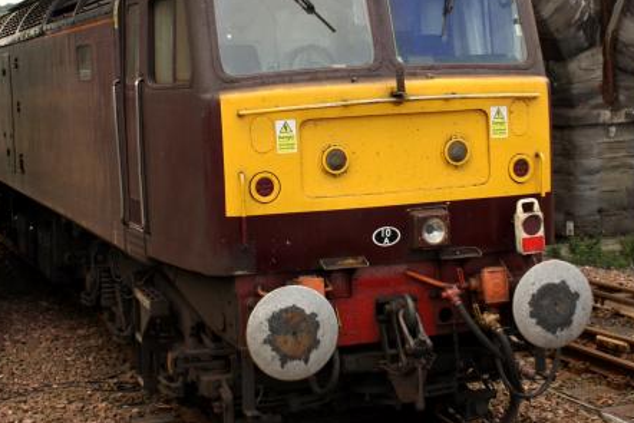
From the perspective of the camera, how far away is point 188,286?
7.16 m

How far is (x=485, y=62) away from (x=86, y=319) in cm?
644

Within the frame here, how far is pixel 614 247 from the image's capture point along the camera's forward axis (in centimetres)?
1621

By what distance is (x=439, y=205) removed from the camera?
22.2ft

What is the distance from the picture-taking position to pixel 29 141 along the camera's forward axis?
1170cm

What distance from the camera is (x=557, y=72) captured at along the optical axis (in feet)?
55.0

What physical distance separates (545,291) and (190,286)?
1.96 metres

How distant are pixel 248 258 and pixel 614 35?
11.4m

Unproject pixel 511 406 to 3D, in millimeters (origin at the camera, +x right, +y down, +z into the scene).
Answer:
(1050, 1052, 6913)

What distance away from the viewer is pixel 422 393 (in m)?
6.51

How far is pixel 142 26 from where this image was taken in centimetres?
724

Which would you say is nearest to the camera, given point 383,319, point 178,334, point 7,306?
point 383,319

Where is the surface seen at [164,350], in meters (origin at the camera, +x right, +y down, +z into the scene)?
(-0.96, 0.88, 8.17)

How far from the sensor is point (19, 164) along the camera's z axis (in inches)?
498

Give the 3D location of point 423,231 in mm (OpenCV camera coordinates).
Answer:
(562, 106, 6708)

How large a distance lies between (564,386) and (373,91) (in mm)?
3494

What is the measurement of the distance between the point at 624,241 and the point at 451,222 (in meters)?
9.48

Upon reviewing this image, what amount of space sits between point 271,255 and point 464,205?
109cm

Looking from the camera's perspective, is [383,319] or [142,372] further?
[142,372]

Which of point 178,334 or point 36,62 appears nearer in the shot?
point 178,334

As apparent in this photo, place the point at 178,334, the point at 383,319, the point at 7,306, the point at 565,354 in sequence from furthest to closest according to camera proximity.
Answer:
the point at 7,306 → the point at 565,354 → the point at 178,334 → the point at 383,319

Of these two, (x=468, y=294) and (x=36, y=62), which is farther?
(x=36, y=62)

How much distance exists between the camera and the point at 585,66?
655 inches
